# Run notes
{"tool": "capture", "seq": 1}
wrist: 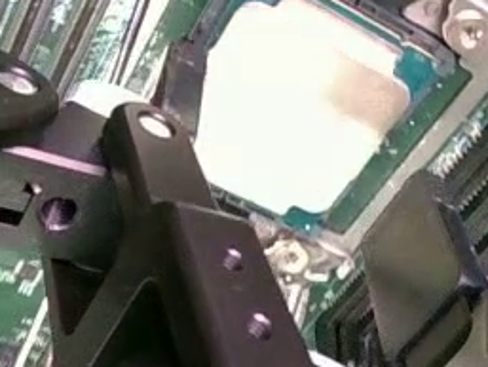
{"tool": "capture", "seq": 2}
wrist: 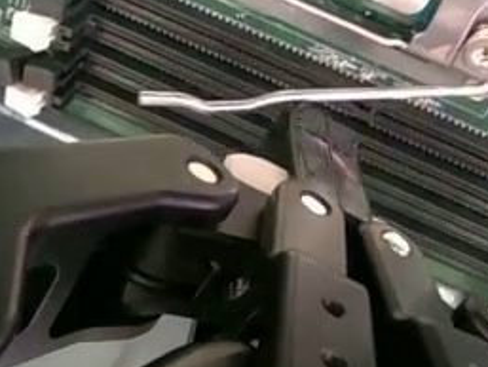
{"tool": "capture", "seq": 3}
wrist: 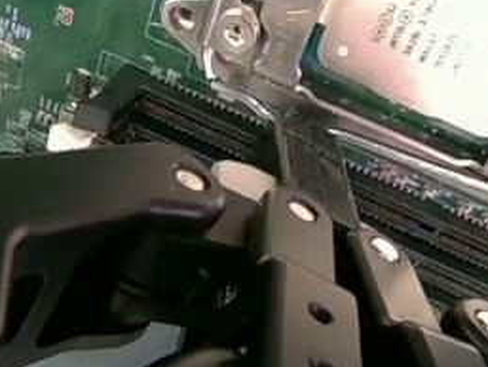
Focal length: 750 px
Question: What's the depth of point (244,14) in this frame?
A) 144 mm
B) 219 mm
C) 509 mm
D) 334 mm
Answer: A) 144 mm

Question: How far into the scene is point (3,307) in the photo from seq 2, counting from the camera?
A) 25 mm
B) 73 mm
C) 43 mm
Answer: B) 73 mm

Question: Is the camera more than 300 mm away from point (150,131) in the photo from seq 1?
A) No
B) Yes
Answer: A) No

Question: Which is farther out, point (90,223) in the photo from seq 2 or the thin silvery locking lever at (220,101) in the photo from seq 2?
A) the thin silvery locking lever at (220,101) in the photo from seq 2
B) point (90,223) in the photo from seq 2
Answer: A) the thin silvery locking lever at (220,101) in the photo from seq 2

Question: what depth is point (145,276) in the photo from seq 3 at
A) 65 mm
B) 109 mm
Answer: B) 109 mm

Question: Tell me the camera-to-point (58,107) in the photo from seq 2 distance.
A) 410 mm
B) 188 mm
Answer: B) 188 mm

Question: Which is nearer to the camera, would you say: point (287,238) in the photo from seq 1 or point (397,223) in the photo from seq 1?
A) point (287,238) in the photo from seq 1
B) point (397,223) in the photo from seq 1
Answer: B) point (397,223) in the photo from seq 1

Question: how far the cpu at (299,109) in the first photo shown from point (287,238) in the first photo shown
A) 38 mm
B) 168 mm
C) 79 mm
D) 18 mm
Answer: A) 38 mm

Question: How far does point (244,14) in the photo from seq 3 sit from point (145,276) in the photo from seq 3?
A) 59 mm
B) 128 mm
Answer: A) 59 mm

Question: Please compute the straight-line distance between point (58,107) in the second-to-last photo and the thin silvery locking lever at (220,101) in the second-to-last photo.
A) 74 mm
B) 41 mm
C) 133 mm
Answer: B) 41 mm

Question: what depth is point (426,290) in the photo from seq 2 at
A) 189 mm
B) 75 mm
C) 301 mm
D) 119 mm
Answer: D) 119 mm

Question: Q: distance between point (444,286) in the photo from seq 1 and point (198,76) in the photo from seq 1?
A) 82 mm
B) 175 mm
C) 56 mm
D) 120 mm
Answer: C) 56 mm

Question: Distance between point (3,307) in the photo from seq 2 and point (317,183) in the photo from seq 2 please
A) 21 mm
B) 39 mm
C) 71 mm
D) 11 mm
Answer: C) 71 mm

